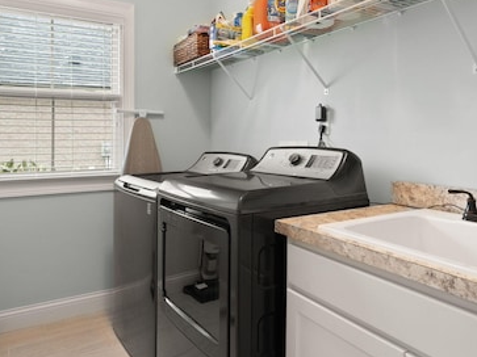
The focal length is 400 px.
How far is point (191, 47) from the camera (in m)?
2.672
